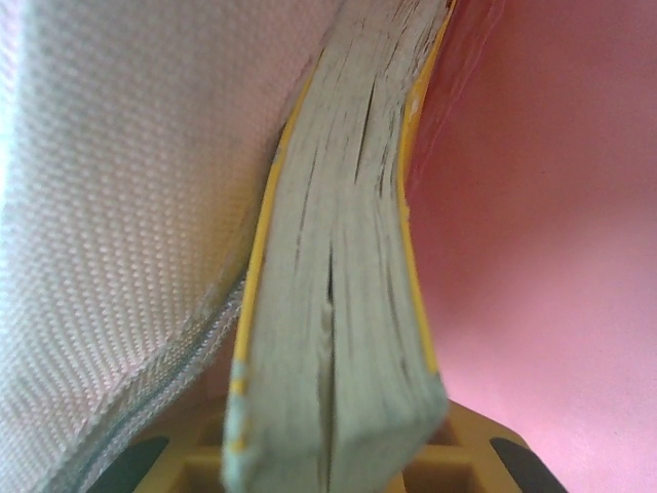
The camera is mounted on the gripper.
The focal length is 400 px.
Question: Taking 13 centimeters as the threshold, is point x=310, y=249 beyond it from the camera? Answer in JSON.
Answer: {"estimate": false}

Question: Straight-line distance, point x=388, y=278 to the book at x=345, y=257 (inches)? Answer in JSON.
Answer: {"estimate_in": 0.3}

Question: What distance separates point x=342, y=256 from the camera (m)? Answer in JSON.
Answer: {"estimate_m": 0.066}

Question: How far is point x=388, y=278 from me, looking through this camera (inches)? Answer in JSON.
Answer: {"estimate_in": 2.6}

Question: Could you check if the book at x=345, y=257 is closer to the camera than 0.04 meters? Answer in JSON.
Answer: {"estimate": false}

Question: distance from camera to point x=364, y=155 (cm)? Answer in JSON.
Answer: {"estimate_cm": 7.5}

